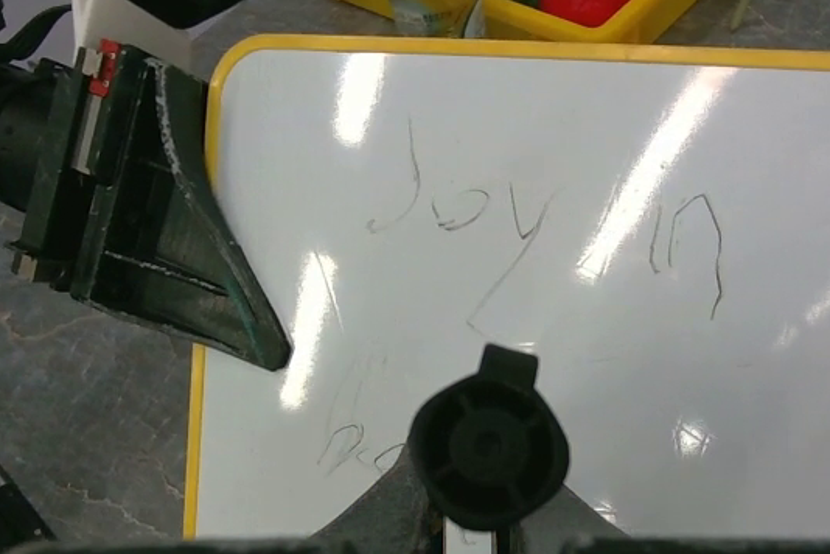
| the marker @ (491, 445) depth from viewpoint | 2.9 in |
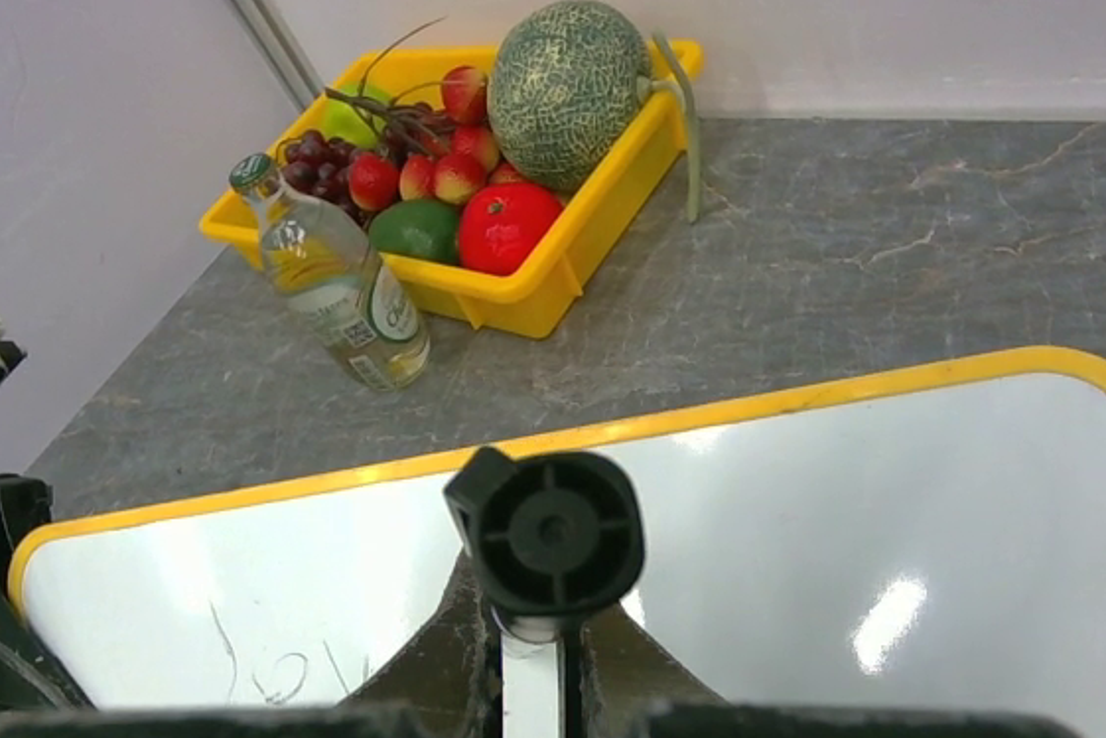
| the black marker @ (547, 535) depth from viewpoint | 2.8 in |
